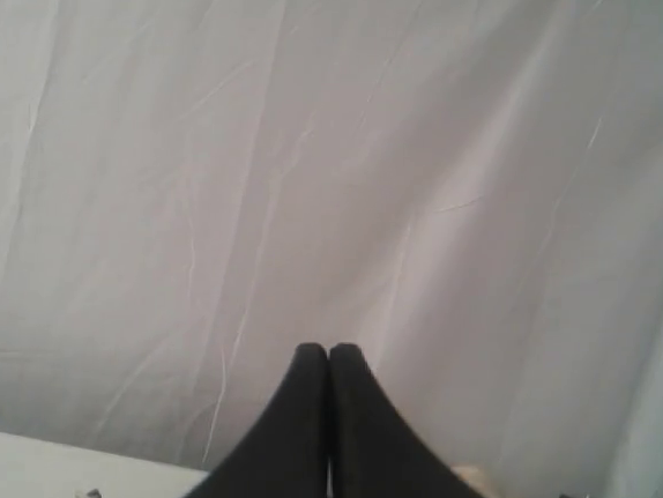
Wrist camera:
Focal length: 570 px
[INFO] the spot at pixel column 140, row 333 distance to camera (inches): 30.5
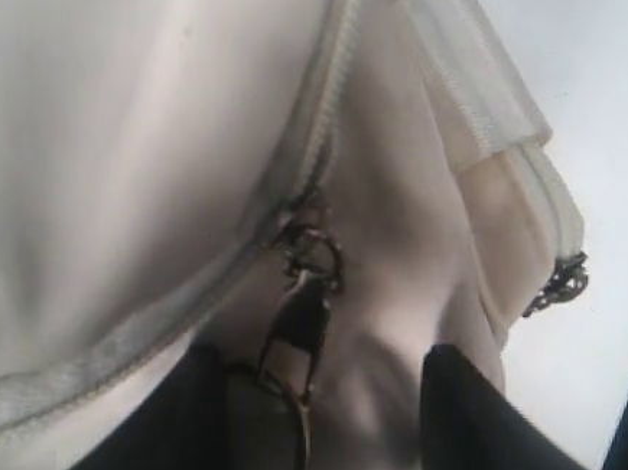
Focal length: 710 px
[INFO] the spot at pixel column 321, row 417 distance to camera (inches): 4.8
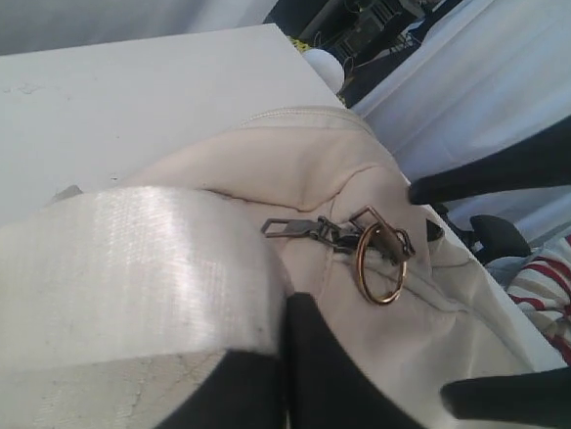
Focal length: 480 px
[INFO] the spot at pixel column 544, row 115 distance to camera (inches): 83.5
